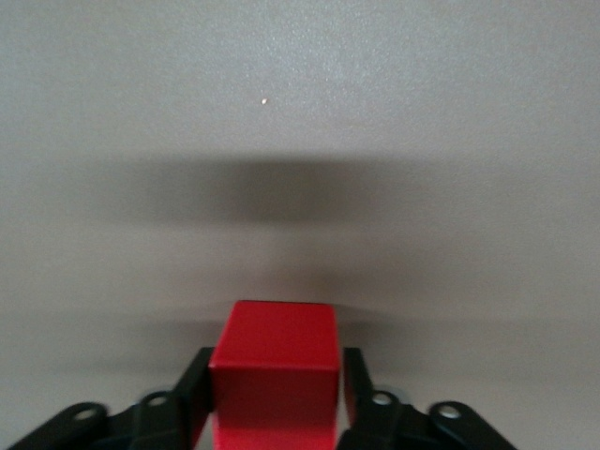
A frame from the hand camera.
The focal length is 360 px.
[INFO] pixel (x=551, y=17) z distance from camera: 14 cm.
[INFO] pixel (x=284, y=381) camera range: 13 cm.
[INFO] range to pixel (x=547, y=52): 14 cm.
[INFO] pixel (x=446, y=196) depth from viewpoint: 16 cm.
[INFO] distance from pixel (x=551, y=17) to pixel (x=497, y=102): 3 cm.
